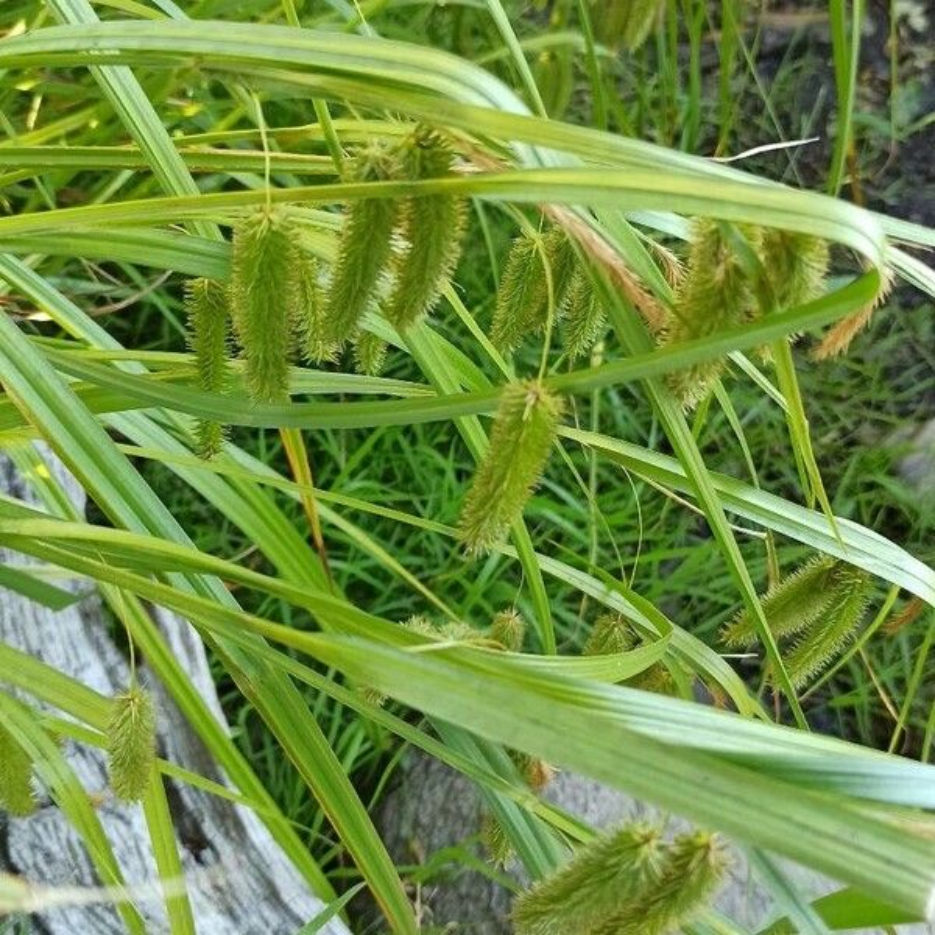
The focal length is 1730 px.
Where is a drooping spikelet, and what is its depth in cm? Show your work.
Pixel: (426, 231)
Opposite edges: (416, 320), (435, 131)
Size in pixels = √((435 - 416)² + (320 - 131)²) = 190 px
Real size ≈ 5.0 cm
Distance = focal length · real size / size in pixels = 1730 · 5.0 / 190 = 45.5 cm
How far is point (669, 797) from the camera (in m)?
0.413
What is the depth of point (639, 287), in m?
0.484
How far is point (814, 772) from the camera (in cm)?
43.1
